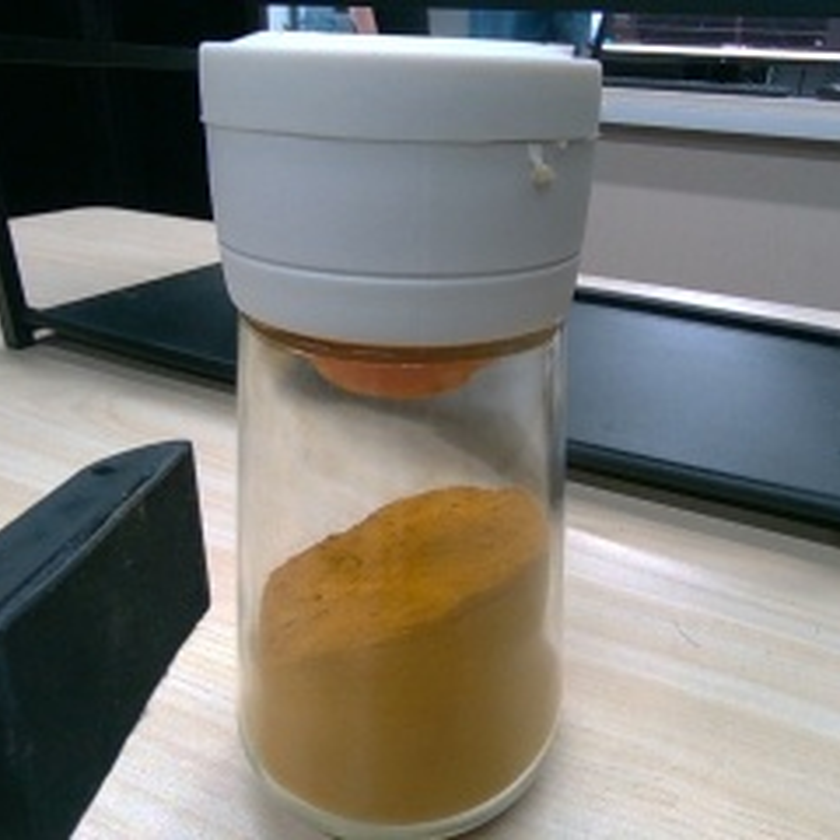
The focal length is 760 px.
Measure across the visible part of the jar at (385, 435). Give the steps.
Physical span ≈ 5.5 cm
Endpoints: (239, 435), (561, 435)
Span in pixels = 561 − 239 = 322 px
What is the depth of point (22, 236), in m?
0.592
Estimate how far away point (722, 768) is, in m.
0.176
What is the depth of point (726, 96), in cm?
168.7
